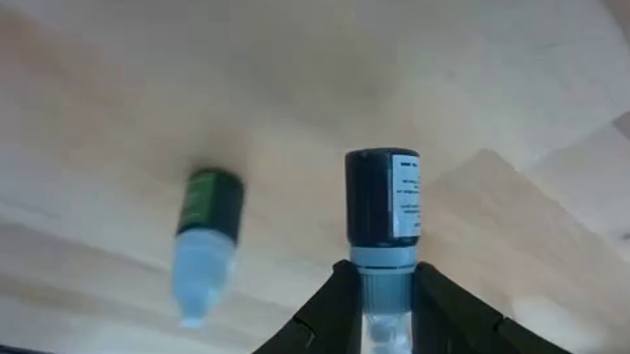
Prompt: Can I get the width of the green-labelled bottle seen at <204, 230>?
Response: About 0.017 m across.

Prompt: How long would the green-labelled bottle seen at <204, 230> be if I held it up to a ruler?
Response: 0.049 m.

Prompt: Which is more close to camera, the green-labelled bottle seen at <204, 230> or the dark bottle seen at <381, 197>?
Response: The dark bottle is the nearer one.

